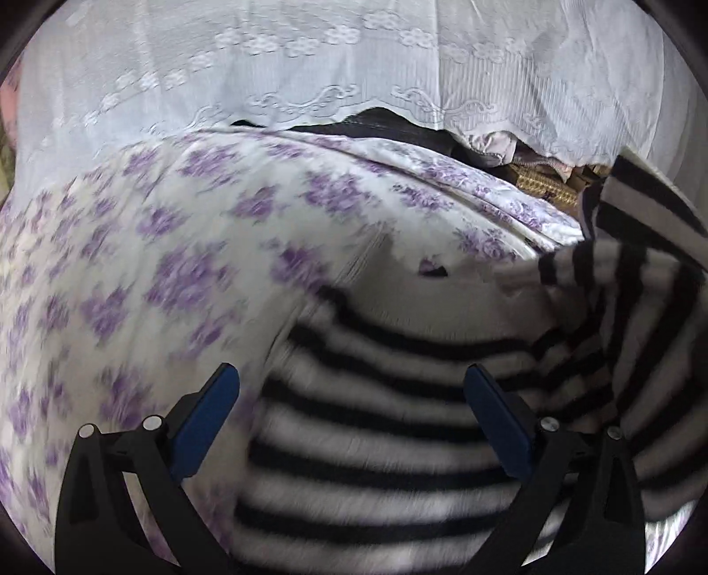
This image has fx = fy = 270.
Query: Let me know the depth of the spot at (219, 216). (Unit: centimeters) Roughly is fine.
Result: Around 21 cm.
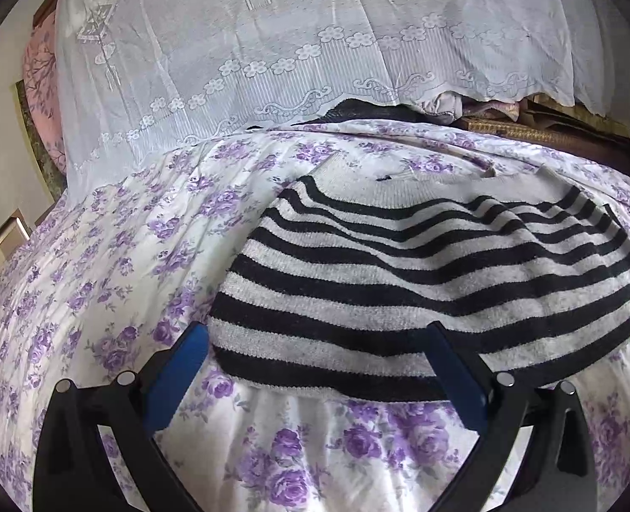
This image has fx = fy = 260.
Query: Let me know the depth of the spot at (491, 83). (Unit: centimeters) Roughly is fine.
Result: Around 35 cm.
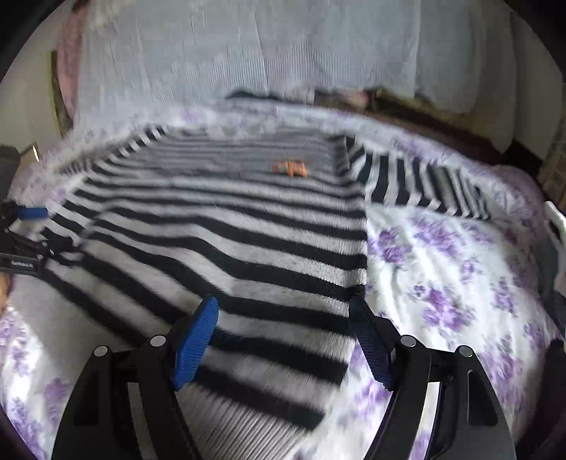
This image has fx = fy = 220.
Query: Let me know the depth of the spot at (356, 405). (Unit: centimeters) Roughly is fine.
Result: Around 9 cm.
